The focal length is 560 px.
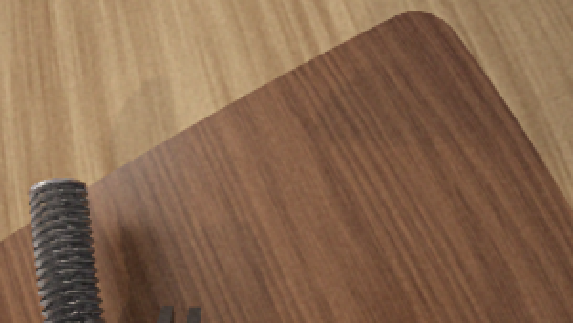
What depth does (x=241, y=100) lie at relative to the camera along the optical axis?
6.11 inches

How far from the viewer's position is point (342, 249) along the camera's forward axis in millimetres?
137

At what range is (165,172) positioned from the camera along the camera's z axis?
0.15m

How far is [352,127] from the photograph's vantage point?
0.15 metres

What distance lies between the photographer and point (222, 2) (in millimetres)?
167

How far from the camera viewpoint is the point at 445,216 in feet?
0.44

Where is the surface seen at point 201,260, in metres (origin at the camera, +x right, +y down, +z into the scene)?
(-0.022, 0.026, 0.143)

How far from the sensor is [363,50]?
0.15 metres

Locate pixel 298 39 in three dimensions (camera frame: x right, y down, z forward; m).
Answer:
(0.004, -0.035, 0.158)

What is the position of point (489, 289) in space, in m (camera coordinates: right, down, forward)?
(0.049, 0.029, 0.127)

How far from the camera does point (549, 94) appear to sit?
14.0 cm

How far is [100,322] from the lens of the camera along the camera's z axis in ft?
0.41
